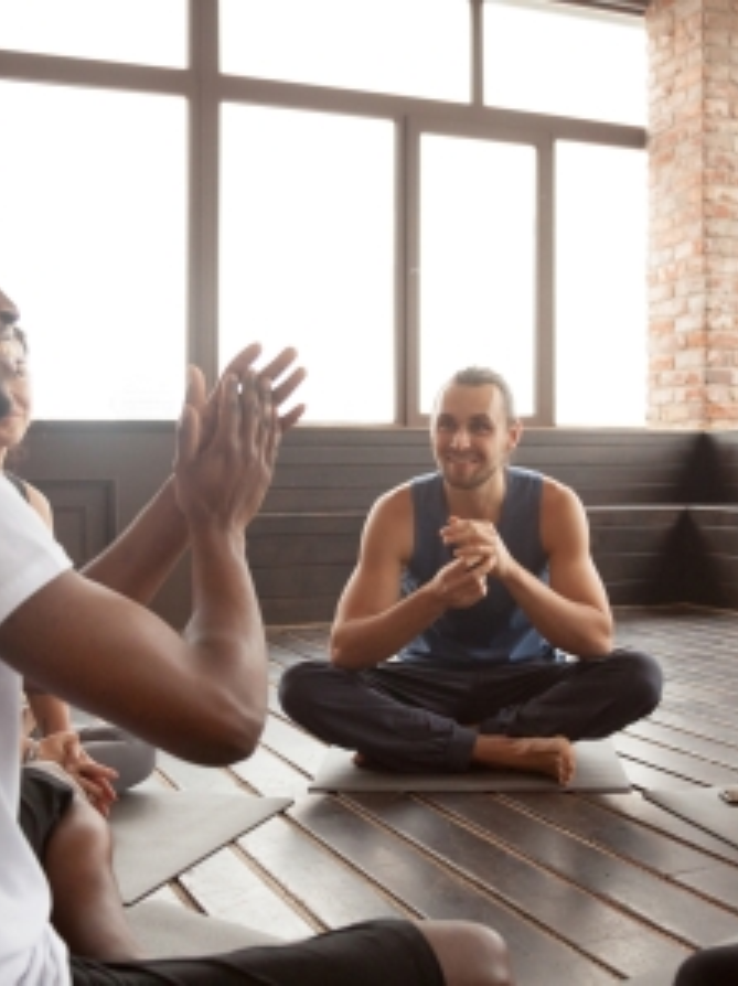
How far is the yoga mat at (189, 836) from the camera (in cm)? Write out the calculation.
Edge pixels: (123, 902), (289, 798)
Real size ≈ 36.9 cm
Size in pixels = sqrt((289 - 123)^2 + (902 - 798)^2) = 196 px
Focal length ≈ 1300 px
Depth = focal length * real size / size in pixels = 1300 * 36.9 / 196 = 244.7 cm
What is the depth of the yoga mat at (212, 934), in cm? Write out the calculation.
Edge pixels: (135, 938), (279, 938)
Real size ≈ 20.6 cm
Size in pixels = 279 - 135 = 144 px
Depth = focal length * real size / size in pixels = 1300 * 20.6 / 144 = 186.0 cm
